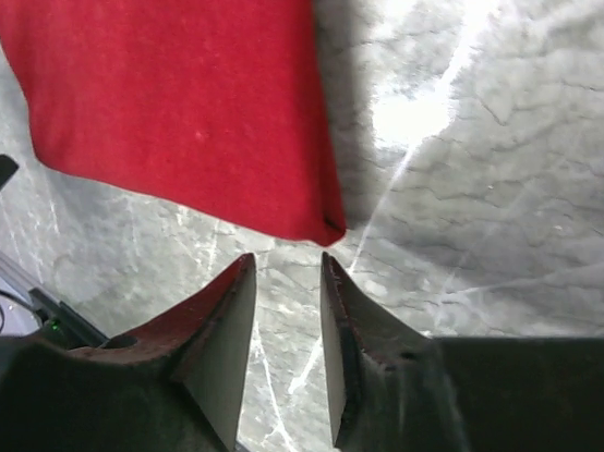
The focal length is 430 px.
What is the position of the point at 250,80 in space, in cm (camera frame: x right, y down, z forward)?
(-1.8, -5.0, 14.5)

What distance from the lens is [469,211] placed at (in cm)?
13.4

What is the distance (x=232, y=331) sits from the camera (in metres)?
0.102

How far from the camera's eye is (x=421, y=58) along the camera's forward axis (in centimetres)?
12.2

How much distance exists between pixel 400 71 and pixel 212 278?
171mm

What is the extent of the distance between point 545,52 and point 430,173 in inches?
1.83

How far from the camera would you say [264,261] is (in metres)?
0.215

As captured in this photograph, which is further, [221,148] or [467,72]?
[221,148]

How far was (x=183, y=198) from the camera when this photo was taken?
203 millimetres

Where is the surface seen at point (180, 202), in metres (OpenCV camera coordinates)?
(-0.059, -0.012, 0.206)

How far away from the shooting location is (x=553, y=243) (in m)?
0.122

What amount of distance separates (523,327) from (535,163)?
0.056 m

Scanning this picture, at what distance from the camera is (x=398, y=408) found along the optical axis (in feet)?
0.136

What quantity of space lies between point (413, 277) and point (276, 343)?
0.362ft

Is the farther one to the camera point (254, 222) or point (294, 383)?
point (294, 383)

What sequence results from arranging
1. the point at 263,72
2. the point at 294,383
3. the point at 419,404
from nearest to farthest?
the point at 419,404 → the point at 263,72 → the point at 294,383

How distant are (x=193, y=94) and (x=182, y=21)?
0.027 m

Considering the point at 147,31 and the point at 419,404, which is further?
the point at 147,31

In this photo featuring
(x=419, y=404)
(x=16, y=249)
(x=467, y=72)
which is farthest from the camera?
(x=16, y=249)

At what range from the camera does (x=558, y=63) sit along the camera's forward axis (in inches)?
4.02

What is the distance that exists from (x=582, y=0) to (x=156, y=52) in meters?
0.148

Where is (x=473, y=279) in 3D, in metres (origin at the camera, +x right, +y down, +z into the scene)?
(0.057, 0.018, 0.143)

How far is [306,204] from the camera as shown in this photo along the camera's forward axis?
5.92 inches
